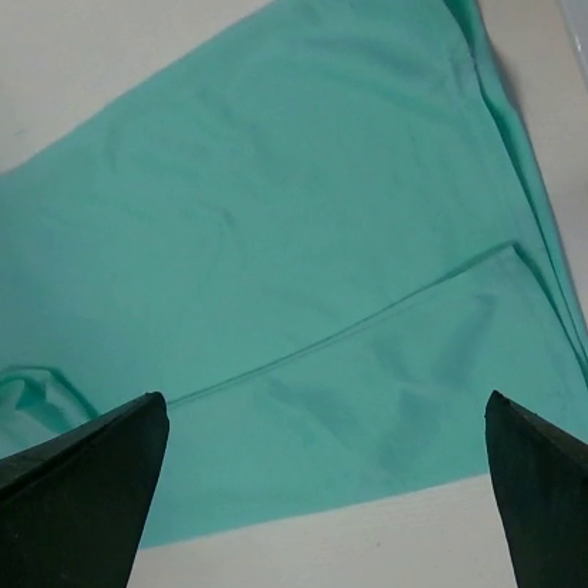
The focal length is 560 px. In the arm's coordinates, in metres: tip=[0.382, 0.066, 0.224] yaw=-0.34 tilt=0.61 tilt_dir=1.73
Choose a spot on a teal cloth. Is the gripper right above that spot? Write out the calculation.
Teal cloth: at (295, 238)
Where the gripper would land: (450, 255)
Gap right in the image ~ -0.100 m
Gap up in the image ~ 0.006 m
Image right, in the arm's axes = (cos(yaw), sin(yaw)) = (cos(-0.34), sin(-0.34)) = (0.943, -0.333)
Image up, in the arm's axes = (-sin(yaw), cos(yaw)) = (0.333, 0.943)
Move = gap right * image right + gap up * image up = -0.100 * (0.943, -0.333) + 0.006 * (0.333, 0.943) = (-0.092, 0.039) m
New position = tip + move = (0.382, 0.066) + (-0.092, 0.039) = (0.290, 0.105) m
Distance to move = sqrt((-0.092)**2 + 0.039**2) = 0.100 m
Lined up (within 0.02 m)? 0.100 >= 0.02, so no
